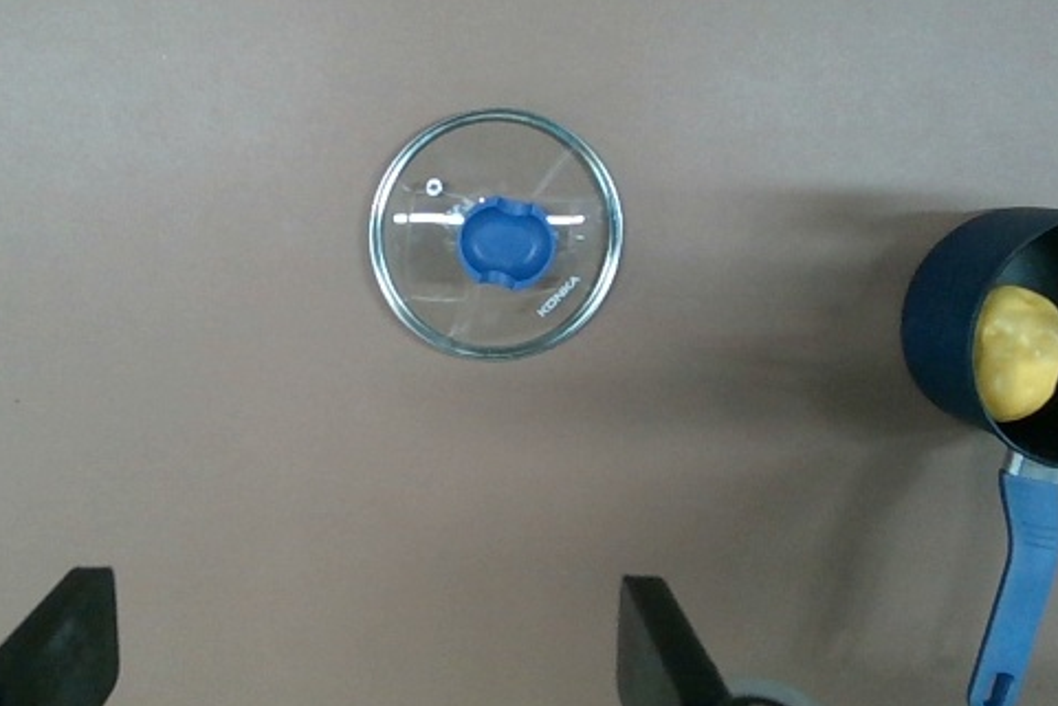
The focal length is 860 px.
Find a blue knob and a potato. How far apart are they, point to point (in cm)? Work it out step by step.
Blue knob: at (502, 240), depth ≈ 53.2 cm
Potato: at (1021, 350), depth ≈ 55.3 cm
Offset across the image ≈ 35.0 cm
Depth offset = 55.3 - 53.2 = 2.1 cm
Straight-line distance = √(offset across the image² + depth offset²) = √(35.0² + 2.1²) = 35.1 cm
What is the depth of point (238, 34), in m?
0.56
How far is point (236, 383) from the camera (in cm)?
60.0
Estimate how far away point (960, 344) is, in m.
0.54
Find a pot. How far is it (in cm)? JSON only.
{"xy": [938, 326], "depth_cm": 56.6}
